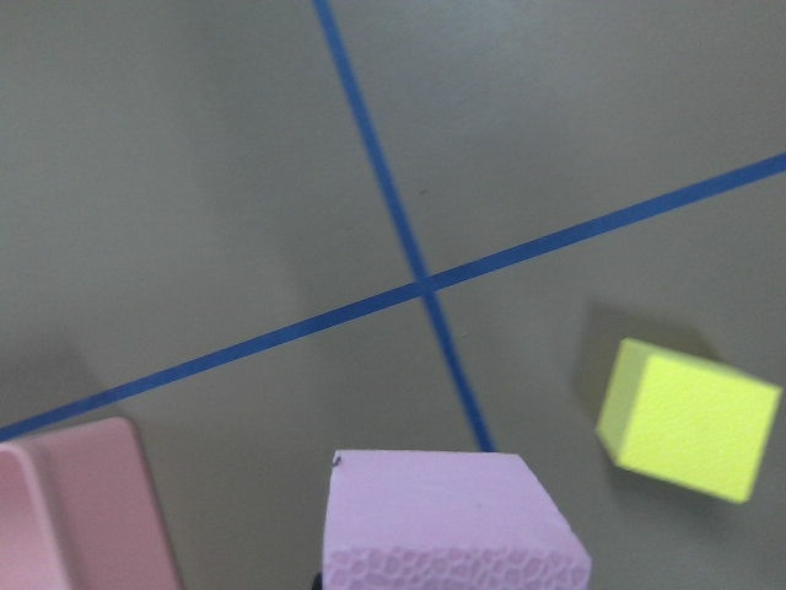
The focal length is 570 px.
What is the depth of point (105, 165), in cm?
40.4
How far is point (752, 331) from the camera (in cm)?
32.6
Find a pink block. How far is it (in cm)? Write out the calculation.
Pixel: (419, 519)
Edge pixels: (327, 519), (564, 519)
Apparent size = 564 − 327 = 237 px
Physical size ≈ 5.1 cm
Depth = focal length × physical size ÷ apparent size = 570 × 5.1 ÷ 237 = 12.3 cm
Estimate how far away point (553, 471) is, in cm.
35.2
